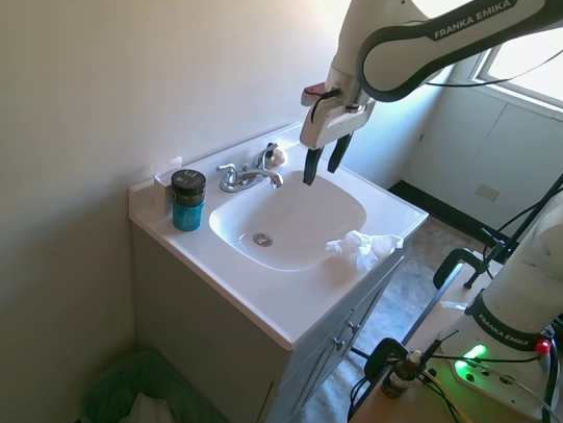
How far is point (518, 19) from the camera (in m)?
0.477
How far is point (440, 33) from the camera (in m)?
0.518
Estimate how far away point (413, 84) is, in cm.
56.2
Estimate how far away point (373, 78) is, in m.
0.578
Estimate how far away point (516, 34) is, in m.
0.486
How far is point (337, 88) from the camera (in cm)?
70.2
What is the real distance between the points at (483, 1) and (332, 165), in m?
0.412
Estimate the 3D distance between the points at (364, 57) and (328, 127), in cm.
15.5
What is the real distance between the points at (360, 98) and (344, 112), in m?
0.039
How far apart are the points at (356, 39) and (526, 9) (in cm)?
23.4
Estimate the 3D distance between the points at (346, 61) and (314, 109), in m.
0.093
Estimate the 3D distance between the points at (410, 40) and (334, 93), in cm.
17.6
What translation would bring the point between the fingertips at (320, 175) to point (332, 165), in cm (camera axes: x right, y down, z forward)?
3.0, -2.5, 1.5
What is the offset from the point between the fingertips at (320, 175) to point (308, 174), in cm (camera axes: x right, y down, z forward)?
-3.2, 0.6, -4.4
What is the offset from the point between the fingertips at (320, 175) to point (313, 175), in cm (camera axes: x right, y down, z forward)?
-2.3, 0.9, -5.1
